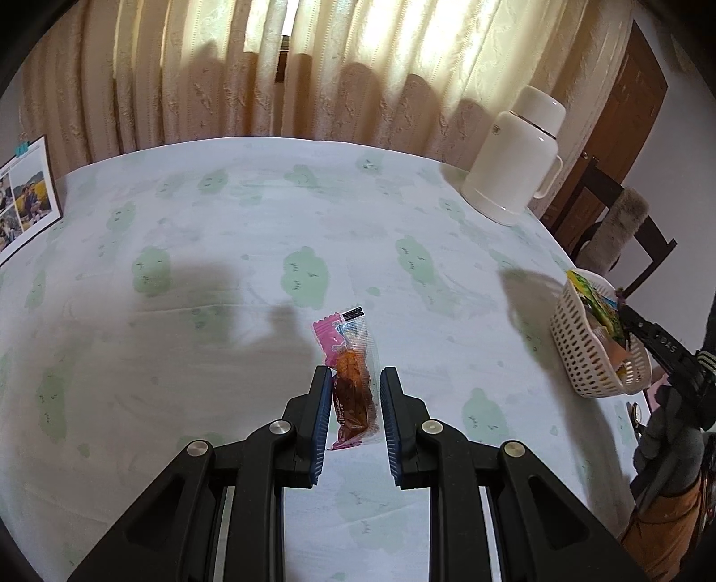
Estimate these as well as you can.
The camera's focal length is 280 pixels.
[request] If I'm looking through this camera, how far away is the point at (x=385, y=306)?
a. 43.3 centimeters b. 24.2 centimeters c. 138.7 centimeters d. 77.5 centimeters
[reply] b
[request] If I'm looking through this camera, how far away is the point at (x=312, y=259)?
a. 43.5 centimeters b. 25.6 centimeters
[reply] b
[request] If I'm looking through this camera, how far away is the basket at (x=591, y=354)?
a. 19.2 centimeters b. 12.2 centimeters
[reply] a
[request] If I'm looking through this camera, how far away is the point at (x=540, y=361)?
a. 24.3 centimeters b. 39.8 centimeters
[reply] a
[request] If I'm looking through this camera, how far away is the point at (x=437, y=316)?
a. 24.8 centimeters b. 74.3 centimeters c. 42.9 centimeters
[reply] a
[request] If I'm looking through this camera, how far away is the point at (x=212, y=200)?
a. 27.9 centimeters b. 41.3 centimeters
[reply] a
